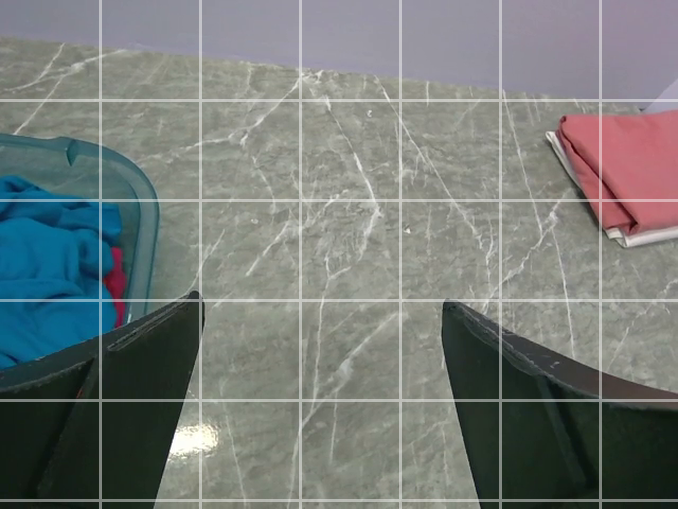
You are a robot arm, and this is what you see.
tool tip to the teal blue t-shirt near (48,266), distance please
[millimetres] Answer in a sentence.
Distance from the claw tips to the teal blue t-shirt near (48,266) is estimated at 210 millimeters.
